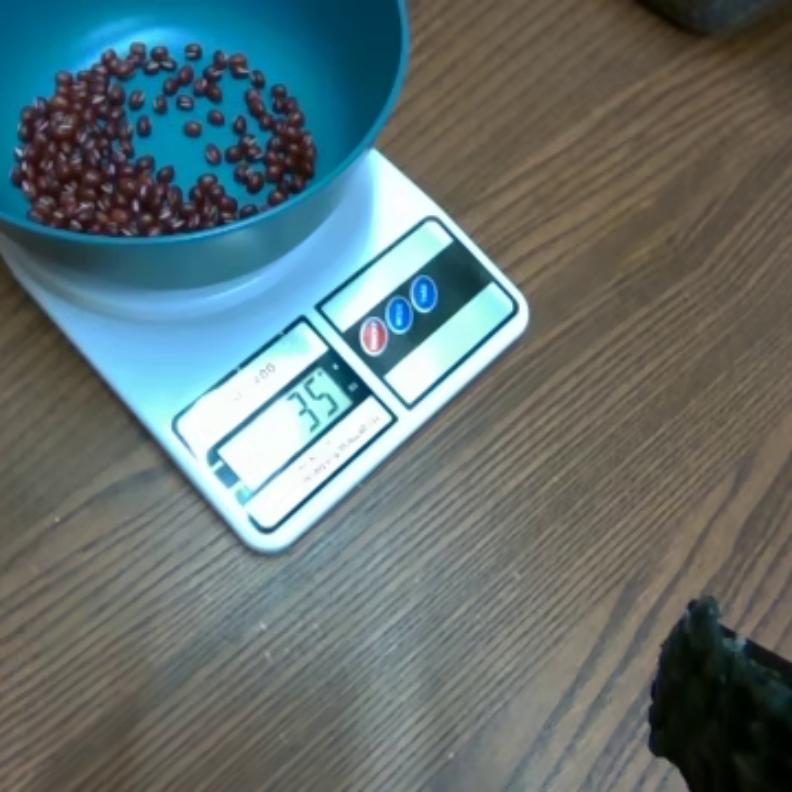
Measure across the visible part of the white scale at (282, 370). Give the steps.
Real size ≈ 14.9 cm
Opposite edges: (127, 403), (397, 171)
Size in the image = sqrt((397 - 127)^2 + (403 - 171)^2) = 356 px
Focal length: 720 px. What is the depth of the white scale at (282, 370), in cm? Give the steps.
Depth = focal length * real size / size in the image = 720 * 14.9 / 356 = 30.1 cm
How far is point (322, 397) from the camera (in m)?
0.274
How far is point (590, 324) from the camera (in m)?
0.312
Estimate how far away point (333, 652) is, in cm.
26.0
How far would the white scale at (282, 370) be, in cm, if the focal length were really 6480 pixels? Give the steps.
Depth = focal length * real size / size in the image = 6480 * 14.9 / 356 = 271.2 cm
